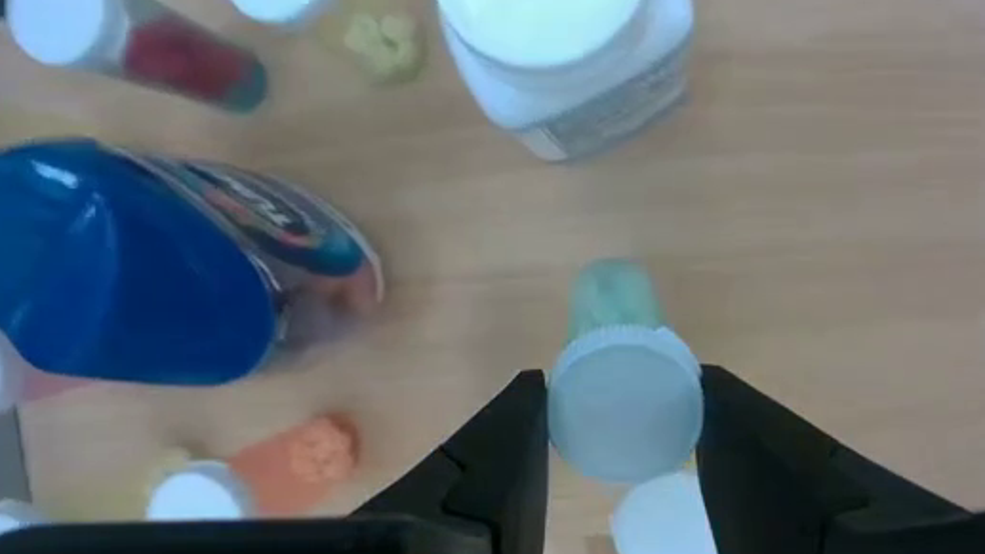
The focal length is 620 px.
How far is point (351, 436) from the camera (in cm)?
20.3
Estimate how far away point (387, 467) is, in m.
0.203
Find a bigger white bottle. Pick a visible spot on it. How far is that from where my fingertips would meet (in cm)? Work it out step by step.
Where the fingertips would meet: at (616, 399), depth ≈ 11.0 cm
Bigger white bottle: at (566, 12), depth ≈ 10.2 cm
Ahead = object depth - fingertip depth = 10.2 - 11.0 = -0.8 cm
Right of the fingertips ≈ -0.9 cm
Down from the fingertips ≈ -6.5 cm
Total distance = sqrt(ahead^2 + right^2 + down^2) = sqrt((-0.8)^2 + (-0.9)^2 + (-6.5)^2) = 6.6 cm
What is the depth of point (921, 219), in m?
0.172
